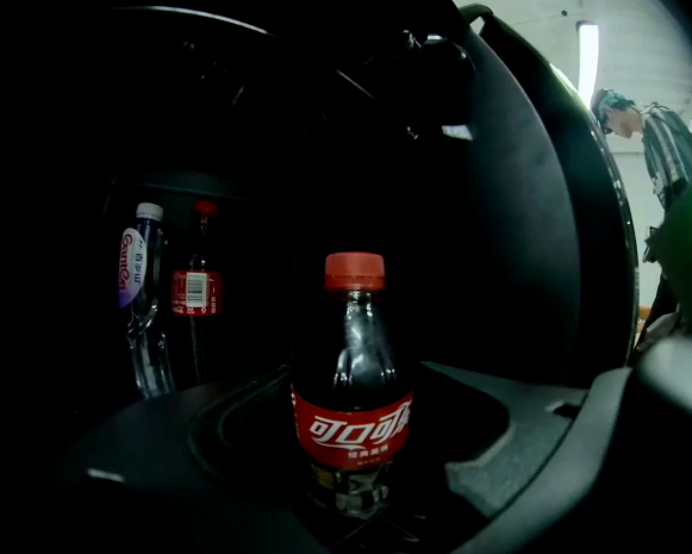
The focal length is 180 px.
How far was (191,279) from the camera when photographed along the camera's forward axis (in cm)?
15.4

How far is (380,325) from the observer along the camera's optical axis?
0.248ft

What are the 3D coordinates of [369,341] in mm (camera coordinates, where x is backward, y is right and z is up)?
(-70, 10, -26)

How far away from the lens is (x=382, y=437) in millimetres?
59

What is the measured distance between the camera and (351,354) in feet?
0.218

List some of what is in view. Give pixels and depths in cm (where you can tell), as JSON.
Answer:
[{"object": "red cap", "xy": [355, 271], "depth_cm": 7.9}, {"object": "soda bottle", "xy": [355, 394], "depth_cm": 6.1}, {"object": "clear bottle", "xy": [138, 298]}, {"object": "dark bottle", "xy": [194, 293], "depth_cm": 15.6}]

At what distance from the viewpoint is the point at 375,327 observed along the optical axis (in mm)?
74

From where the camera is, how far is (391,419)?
0.060 m

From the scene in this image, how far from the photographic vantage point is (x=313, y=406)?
6.2 cm

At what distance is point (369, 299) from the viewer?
7.8 centimetres

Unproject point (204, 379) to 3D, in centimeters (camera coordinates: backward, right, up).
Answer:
(-16.4, -16.9, -12.1)
